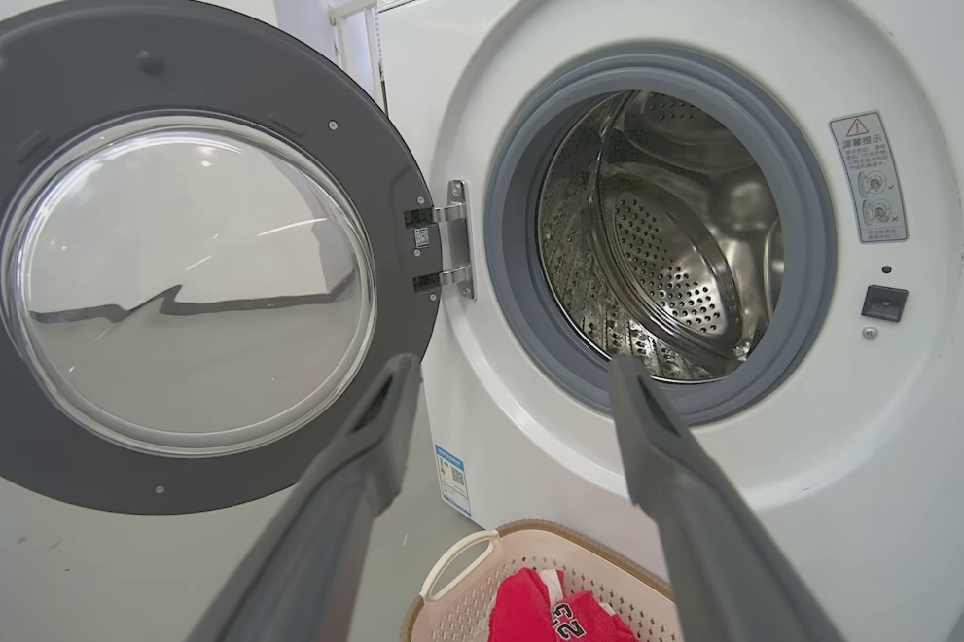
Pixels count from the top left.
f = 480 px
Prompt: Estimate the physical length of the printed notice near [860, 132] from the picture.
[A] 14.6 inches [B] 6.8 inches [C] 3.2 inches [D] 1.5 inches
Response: [C]

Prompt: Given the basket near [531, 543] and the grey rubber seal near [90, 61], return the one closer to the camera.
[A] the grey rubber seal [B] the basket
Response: [A]

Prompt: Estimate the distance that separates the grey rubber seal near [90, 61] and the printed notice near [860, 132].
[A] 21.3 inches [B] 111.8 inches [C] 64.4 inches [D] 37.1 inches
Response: [A]

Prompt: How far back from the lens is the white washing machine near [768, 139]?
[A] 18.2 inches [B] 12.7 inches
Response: [B]

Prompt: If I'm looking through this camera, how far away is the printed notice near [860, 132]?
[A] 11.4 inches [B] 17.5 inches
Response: [A]

